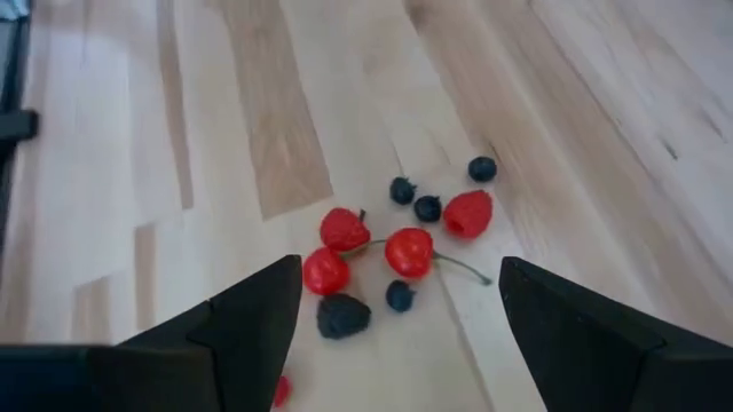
Operator: Lateral shift needed to align the end effector with the cherry at pixel (x=408, y=248)? I need it in centimetres. A rough figure will do.
Robot: 1 centimetre right
Operator: gripper pushed 20 centimetres where it points... still short of the cherry at pixel (x=408, y=248)?
A: Yes
B: No
Robot: B
Operator: In this image, is the red berries at pixel (x=344, y=229) less than 20 centimetres from the tips of the fingers?
A: No
B: Yes
Robot: B
